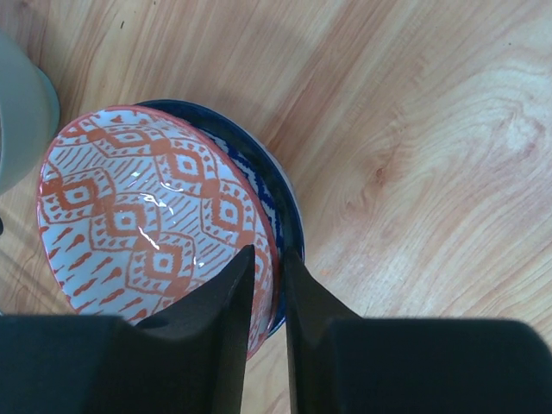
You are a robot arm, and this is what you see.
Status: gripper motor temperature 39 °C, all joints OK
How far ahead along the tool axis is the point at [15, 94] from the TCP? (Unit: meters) around 0.080 m
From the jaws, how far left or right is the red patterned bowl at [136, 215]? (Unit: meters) 0.066 m to the left
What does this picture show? A black gripper is over a wooden surface, at a patterned orange-red and white bowl resting in a dark blue one, with a pale greenish object at the left edge.
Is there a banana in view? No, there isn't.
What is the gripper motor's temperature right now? The gripper motor is at 39 °C.
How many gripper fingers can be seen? Two fingers.
